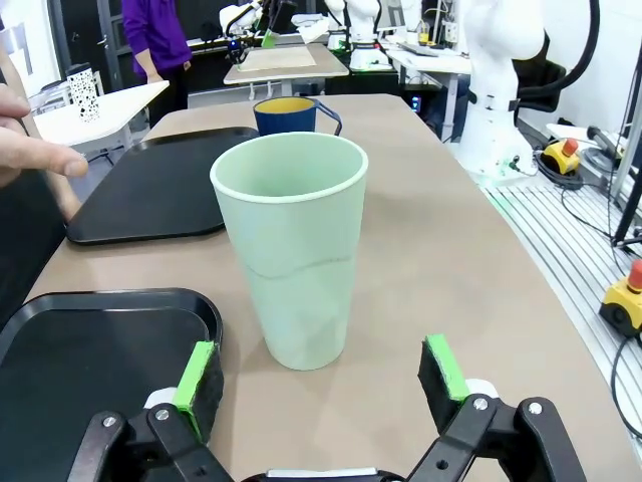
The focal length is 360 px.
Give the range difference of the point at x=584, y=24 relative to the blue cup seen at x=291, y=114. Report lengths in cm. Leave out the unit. 153.9
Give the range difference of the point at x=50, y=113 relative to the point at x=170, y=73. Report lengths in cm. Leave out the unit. -72.3
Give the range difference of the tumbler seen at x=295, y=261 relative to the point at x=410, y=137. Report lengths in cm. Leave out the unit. -44.1
